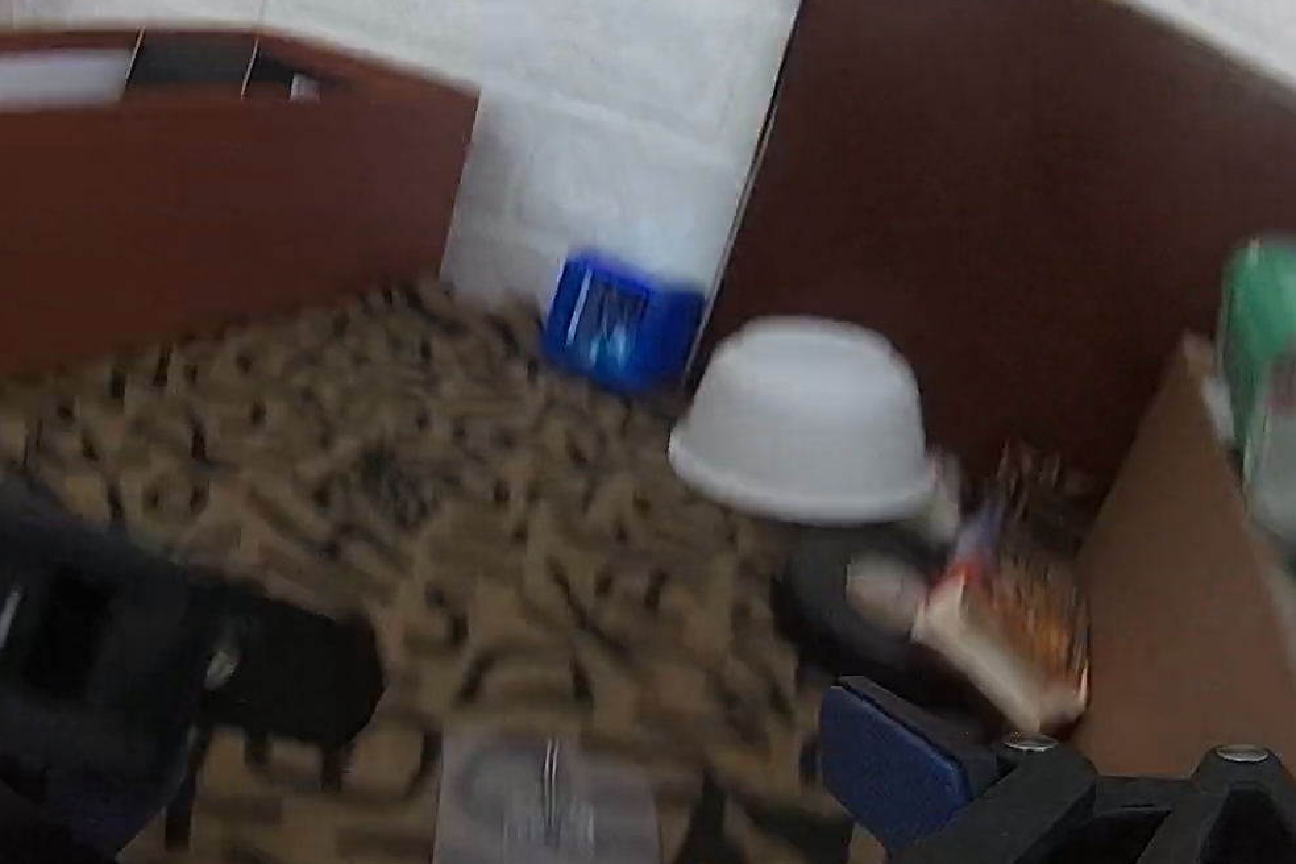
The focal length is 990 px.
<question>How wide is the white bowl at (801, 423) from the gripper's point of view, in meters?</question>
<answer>0.098 m</answer>
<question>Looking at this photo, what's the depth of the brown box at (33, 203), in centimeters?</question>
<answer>30.8 cm</answer>
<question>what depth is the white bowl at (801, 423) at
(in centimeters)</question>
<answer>36.5 cm</answer>
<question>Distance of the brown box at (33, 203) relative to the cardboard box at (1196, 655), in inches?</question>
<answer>15.1 in</answer>
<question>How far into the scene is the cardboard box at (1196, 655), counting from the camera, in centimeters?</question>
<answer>20.3 cm</answer>
